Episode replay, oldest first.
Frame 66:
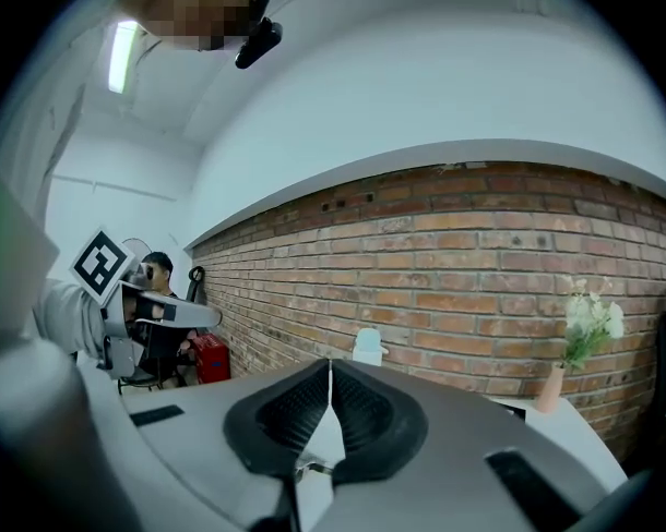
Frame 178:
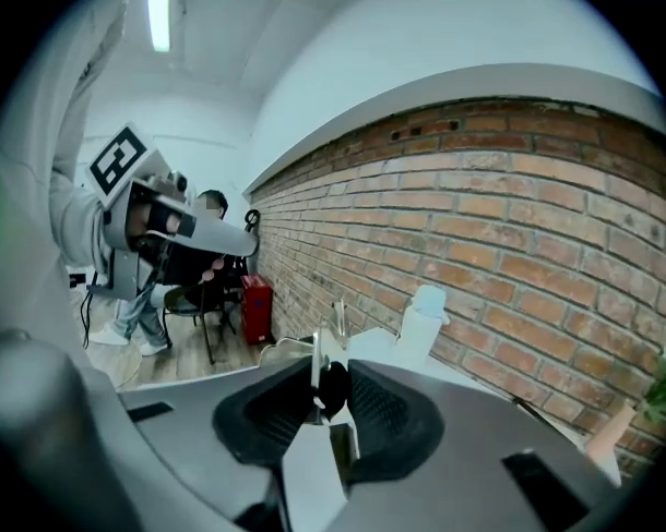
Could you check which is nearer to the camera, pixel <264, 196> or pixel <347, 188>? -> pixel <347, 188>
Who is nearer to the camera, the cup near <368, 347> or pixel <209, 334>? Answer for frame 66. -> the cup near <368, 347>
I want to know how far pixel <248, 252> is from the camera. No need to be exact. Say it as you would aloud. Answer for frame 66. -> nine hundred seventy-six millimetres
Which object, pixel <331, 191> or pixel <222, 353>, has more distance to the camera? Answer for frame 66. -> pixel <222, 353>
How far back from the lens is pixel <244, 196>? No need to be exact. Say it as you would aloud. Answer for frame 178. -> two thousand one hundred thirty millimetres
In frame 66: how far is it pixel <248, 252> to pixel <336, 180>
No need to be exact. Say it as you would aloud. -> seven hundred twenty-three millimetres
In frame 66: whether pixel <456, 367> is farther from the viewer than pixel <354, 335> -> no
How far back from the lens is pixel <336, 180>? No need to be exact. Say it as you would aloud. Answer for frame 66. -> five hundred fifty-six millimetres
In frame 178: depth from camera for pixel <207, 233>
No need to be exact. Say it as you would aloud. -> one hundred twenty-five millimetres
